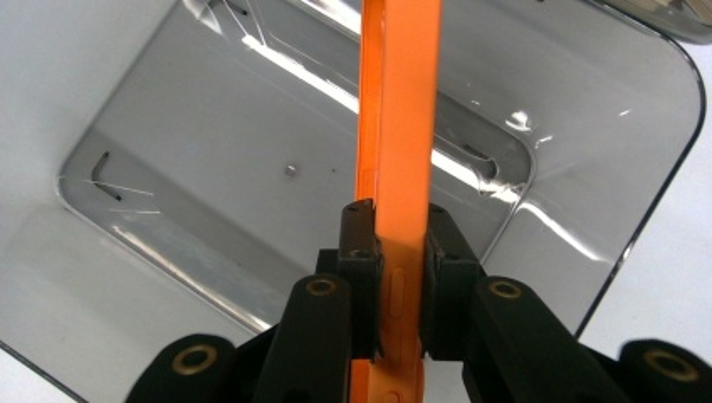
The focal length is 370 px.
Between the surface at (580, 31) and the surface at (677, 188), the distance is 99 mm.
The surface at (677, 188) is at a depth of 192 mm.
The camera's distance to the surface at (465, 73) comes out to 201 mm.
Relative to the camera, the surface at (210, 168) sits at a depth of 201 mm.
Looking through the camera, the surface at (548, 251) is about 192 mm away.
